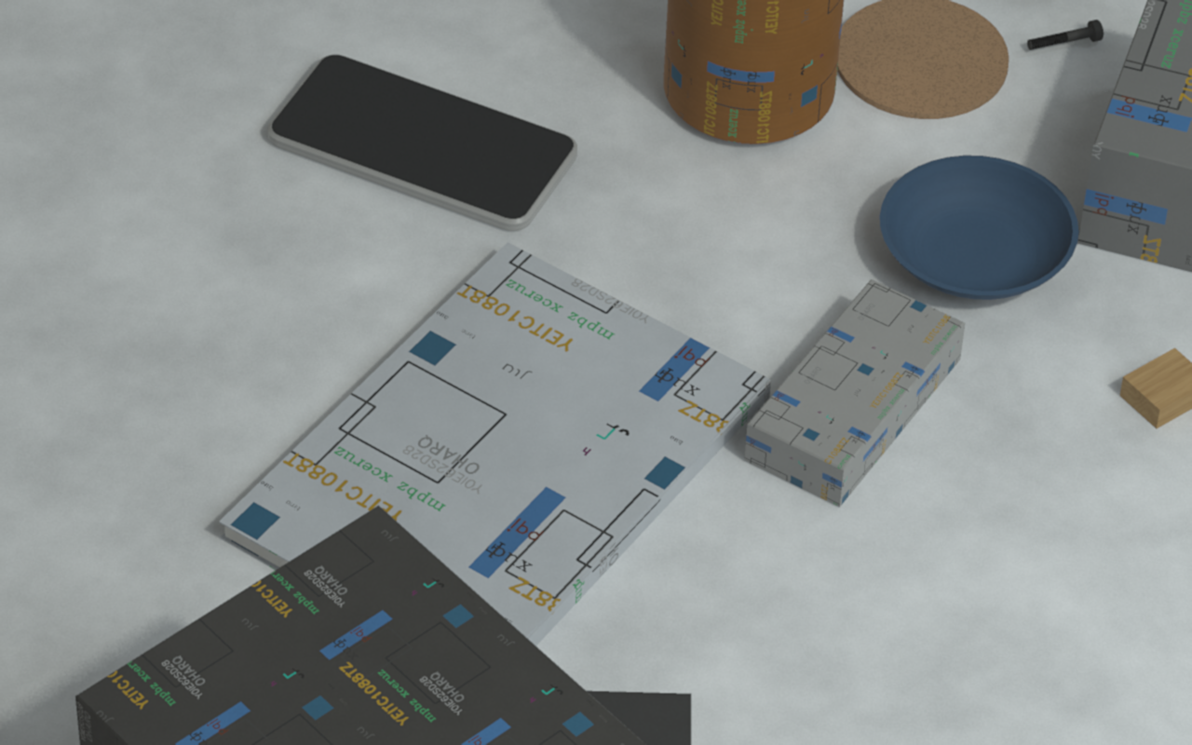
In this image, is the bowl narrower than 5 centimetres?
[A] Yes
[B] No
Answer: B
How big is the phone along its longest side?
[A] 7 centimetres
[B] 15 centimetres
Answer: B
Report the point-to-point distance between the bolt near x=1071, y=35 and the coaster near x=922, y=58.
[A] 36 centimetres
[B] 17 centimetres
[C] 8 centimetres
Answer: C
